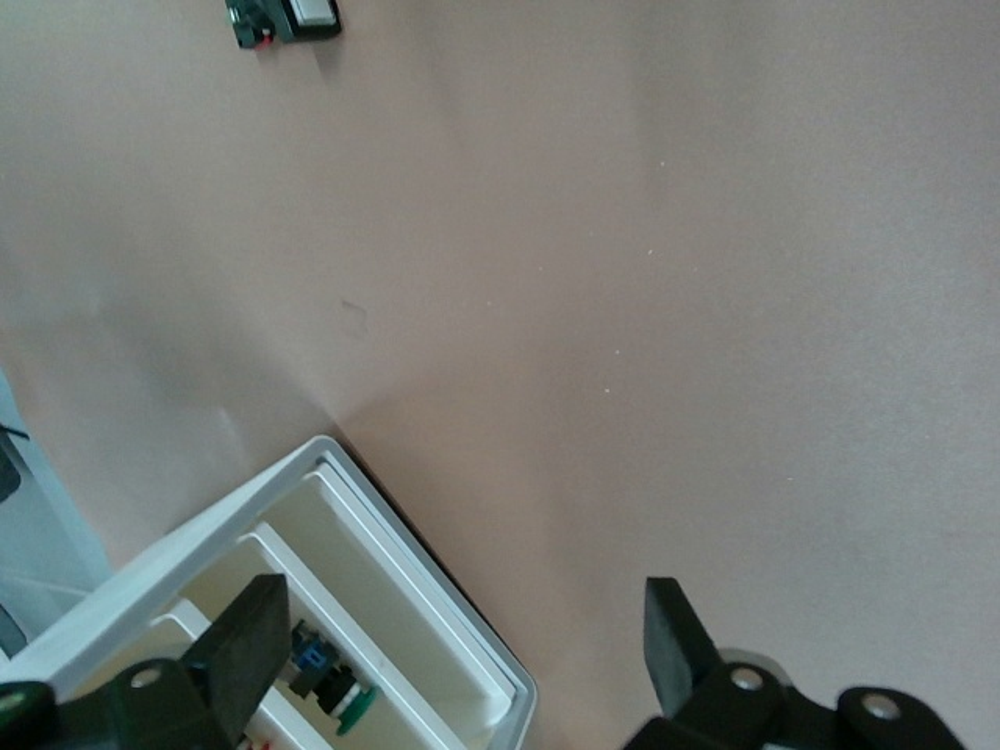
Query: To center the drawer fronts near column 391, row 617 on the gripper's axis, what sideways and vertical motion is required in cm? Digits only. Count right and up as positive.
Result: (-8.3, -15.9)
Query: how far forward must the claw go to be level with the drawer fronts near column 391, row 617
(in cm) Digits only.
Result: 31.6
